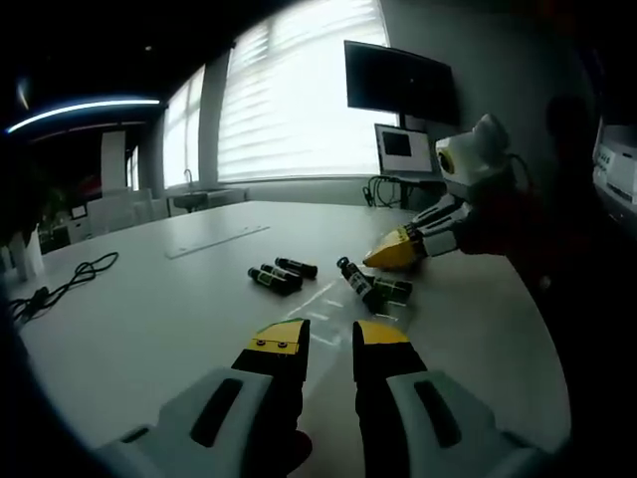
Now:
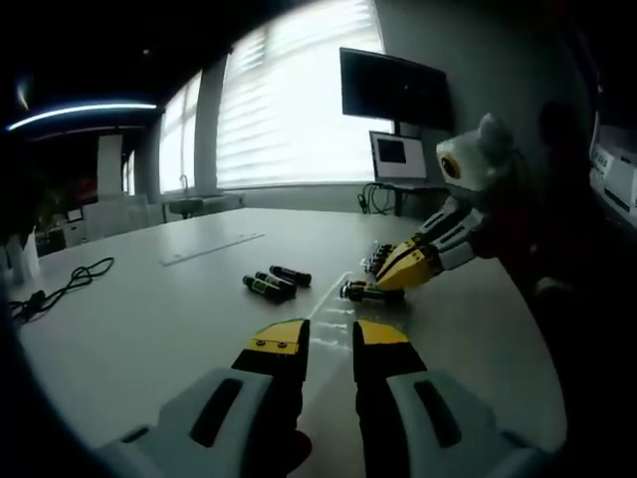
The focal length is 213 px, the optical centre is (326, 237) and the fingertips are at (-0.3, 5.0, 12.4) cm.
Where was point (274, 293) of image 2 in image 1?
[280, 285]
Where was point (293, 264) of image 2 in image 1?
[299, 256]
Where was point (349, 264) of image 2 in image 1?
[355, 256]
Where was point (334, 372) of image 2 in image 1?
[334, 361]
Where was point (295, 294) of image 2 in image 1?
[301, 286]
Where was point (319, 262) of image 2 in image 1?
[325, 254]
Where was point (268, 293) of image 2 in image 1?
[274, 285]
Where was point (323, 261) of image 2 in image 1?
[329, 253]
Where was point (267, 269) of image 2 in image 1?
[272, 261]
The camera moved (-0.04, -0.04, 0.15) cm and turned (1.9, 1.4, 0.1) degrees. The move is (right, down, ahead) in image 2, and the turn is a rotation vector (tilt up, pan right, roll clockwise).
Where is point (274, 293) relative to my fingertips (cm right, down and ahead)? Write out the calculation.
Same point in image 1: (280, 285)
Lens distortion: small
With the camera's turn undone = (280, 285) rotated by (-1.9, -1.4, -0.1) degrees = (274, 293)
Disparity in x = 274 − 274 = 0 px, too small to triangulate
Depth by eye ≈ 25.5 cm
Right of the camera ≈ -6.5 cm
Down from the camera ≈ 7.1 cm
From the fingertips = (right, down, depth) − fingertips = (-6.5, 7.1, 25.5) − (-0.3, 5.0, 12.4) = (-6.2, 2.1, 13.1) cm
Between the fingers? no
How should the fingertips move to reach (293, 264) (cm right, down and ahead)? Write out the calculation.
Same point in image 1: (299, 256)
Lens distortion: small
With the camera's turn undone = (299, 256) rotated by (-1.9, -1.4, -0.1) degrees = (294, 263)
Disparity in x = 294 − 293 = 1 px, too small to triangulate
Depth by eye ≈ 38.0 cm
Right of the camera ≈ -6.0 cm
Down from the camera ≈ 5.0 cm
From the fingertips = (right, down, depth) − fingertips = (-6.0, 5.0, 38.0) − (-0.3, 5.0, 12.4) = (-5.7, 0.0, 25.6) cm
Between the fingers? no
